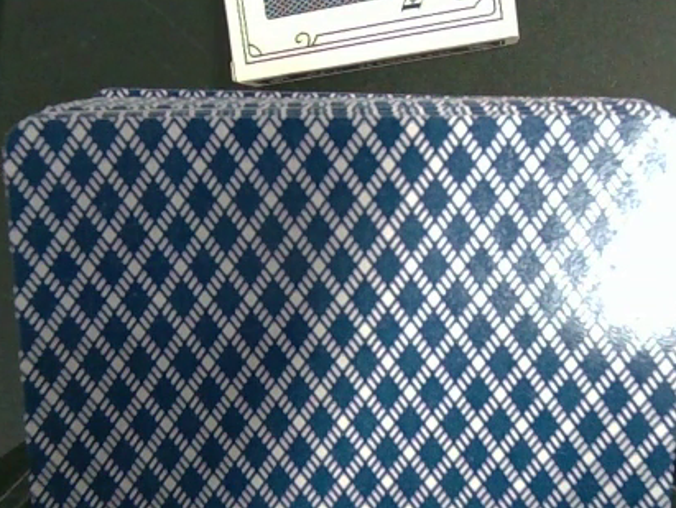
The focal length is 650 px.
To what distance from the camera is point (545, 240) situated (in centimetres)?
6.2

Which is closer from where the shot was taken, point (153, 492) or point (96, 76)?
point (153, 492)

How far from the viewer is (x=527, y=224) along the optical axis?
0.203ft

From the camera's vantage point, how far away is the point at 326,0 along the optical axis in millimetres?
192

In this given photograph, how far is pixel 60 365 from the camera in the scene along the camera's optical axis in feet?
0.22

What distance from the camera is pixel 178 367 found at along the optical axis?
65 millimetres

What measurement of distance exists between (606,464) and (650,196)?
2.8cm

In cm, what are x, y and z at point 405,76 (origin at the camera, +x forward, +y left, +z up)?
(20.8, -2.2, 5.8)

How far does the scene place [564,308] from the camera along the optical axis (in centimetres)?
6.4

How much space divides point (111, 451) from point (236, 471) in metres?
0.01

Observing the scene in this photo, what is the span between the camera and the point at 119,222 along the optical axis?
63 mm

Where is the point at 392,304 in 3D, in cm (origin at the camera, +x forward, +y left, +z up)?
(6.3, -0.5, -0.5)

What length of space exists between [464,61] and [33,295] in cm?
16.9

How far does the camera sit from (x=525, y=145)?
2.37 inches

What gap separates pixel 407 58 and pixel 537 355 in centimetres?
15.2

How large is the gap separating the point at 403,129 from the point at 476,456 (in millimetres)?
33

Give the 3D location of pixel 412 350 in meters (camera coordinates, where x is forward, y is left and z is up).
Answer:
(0.064, -0.007, -0.009)

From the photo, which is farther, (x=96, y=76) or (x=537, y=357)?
(x=96, y=76)

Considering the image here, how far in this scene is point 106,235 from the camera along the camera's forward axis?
0.207 feet
